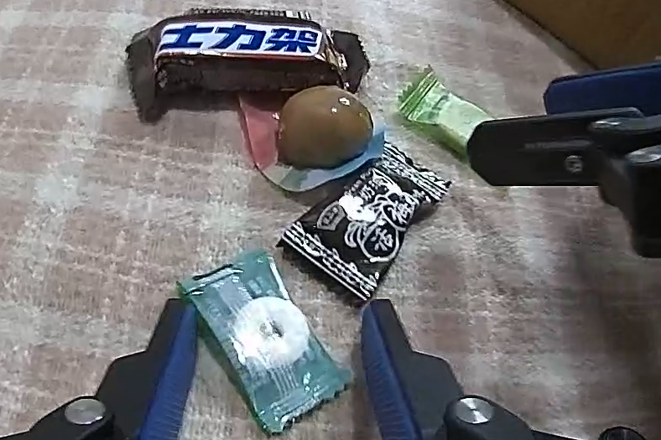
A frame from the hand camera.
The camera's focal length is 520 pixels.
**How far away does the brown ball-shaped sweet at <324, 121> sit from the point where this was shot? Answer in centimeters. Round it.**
About 15 centimeters

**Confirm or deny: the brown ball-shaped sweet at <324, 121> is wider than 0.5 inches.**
Yes

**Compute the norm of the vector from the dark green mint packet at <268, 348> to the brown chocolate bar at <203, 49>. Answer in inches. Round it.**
About 4 inches

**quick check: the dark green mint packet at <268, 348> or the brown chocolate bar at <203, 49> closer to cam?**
The dark green mint packet

